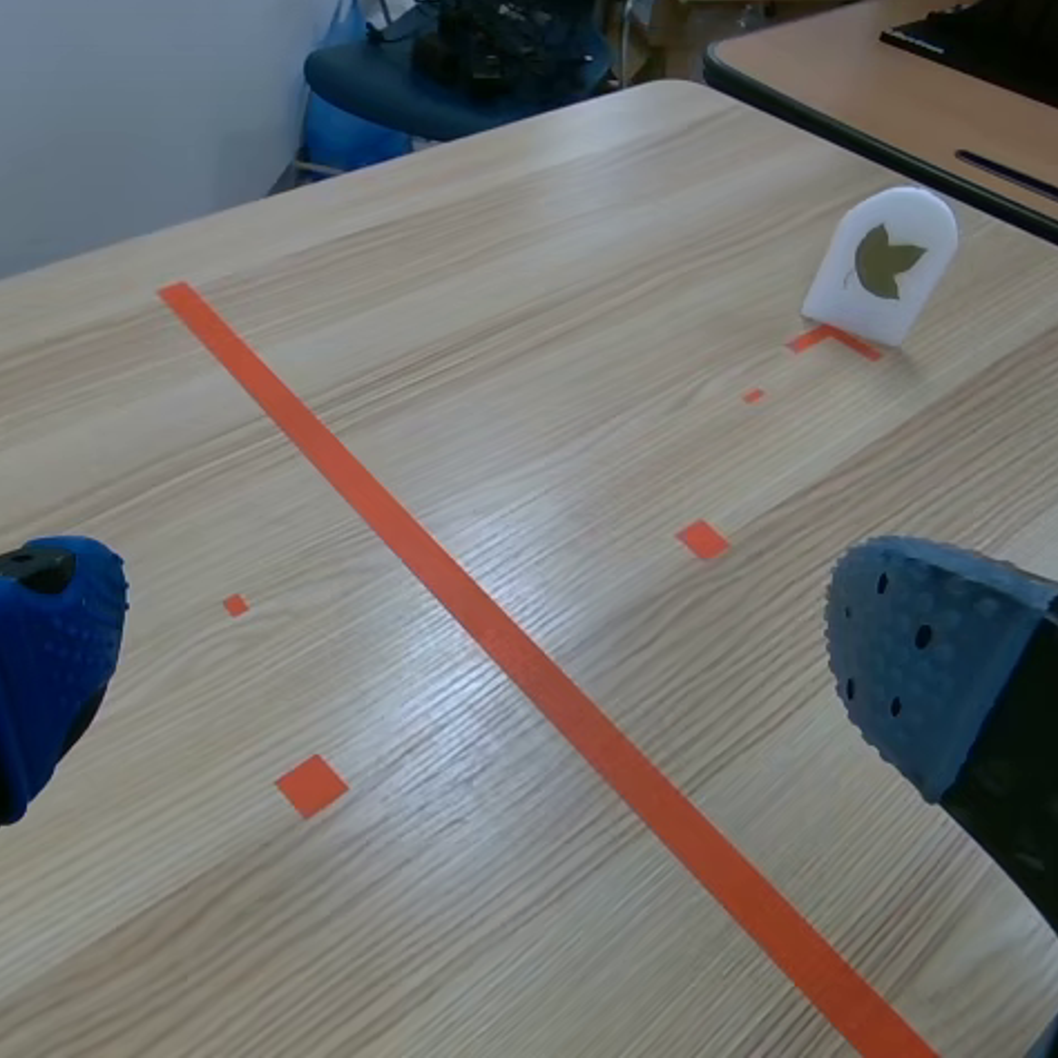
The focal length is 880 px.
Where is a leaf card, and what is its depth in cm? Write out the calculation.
Pixel: (885, 264)
Opposite edges: (851, 330), (921, 190)
Size in pixels = √((921 - 851)² + (330 - 190)²) = 157 px
Real size ≈ 8.4 cm
Distance from the camera = focal length × real size / size in pixels = 880 × 8.4 / 157 = 47.1 cm
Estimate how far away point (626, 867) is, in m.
0.308
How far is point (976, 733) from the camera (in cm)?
8.8
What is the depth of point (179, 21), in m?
1.355
